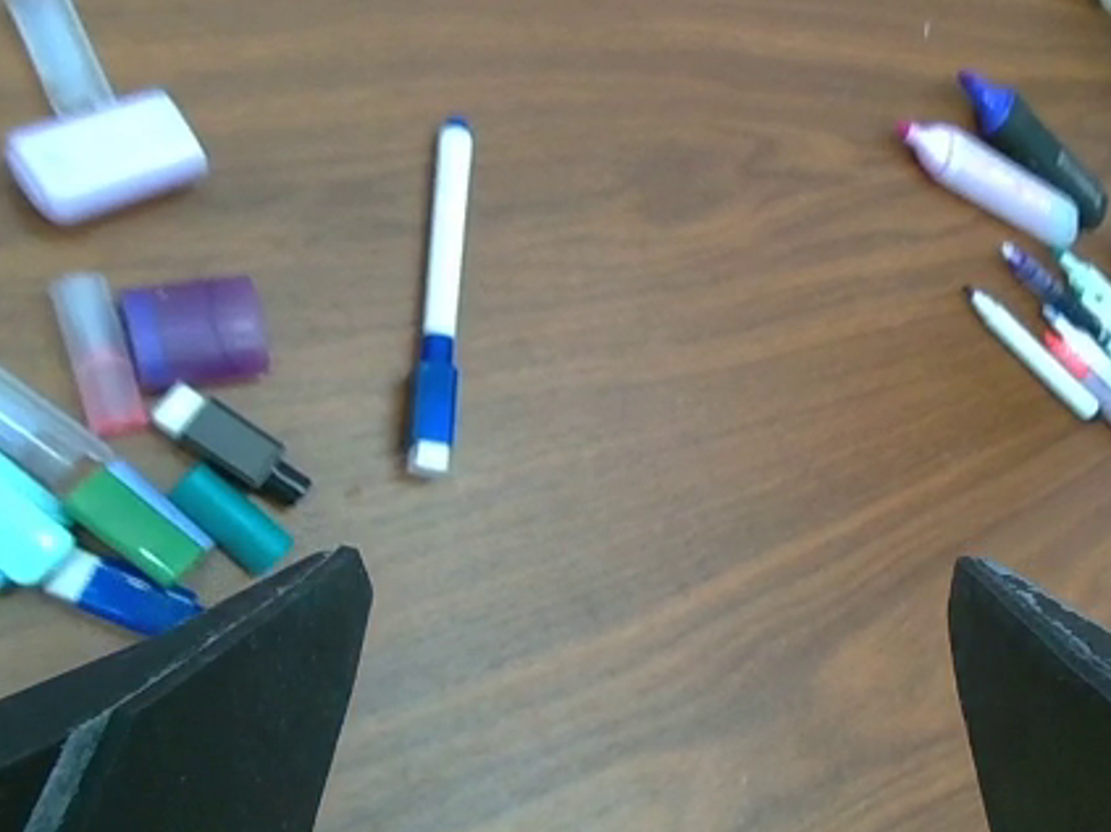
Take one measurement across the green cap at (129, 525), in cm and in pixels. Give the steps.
Actual span ≈ 3.1 cm
Opposite edges: (78, 483), (185, 572)
Apparent span = √((185 - 78)² + (572 - 483)²) = 139 px
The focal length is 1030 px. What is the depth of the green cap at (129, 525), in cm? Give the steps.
Depth = focal length · actual span / apparent span = 1030 · 3.1 / 139 = 23.0 cm
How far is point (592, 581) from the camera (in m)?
0.310
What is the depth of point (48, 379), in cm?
24.7
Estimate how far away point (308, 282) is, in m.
0.286
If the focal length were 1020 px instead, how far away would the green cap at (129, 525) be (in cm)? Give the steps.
Depth = focal length · actual span / apparent span = 1020 · 3.1 / 139 = 22.7 cm
